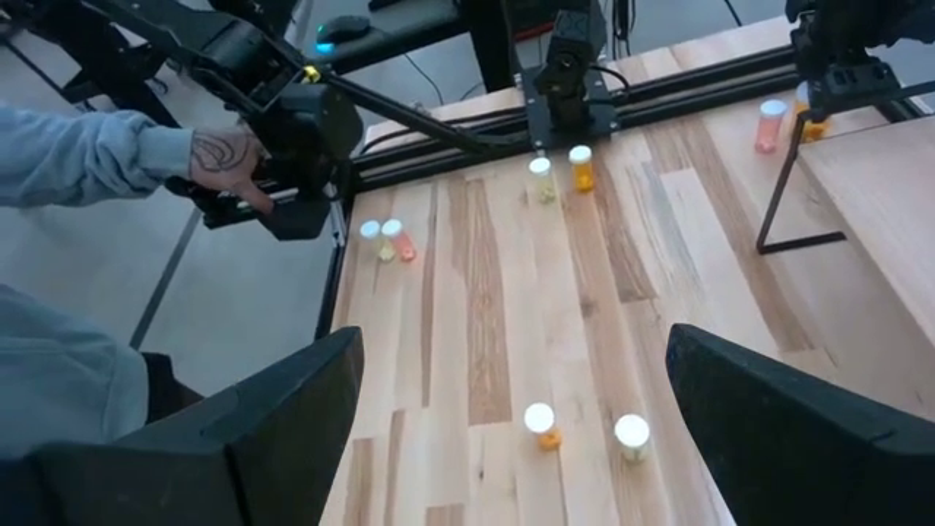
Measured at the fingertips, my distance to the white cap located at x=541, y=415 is 0.33 m.
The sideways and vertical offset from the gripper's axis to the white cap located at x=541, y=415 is 0.05 m to the right and 0.21 m down.
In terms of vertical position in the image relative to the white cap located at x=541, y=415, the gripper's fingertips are further up.
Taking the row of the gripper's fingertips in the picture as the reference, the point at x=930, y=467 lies below it.
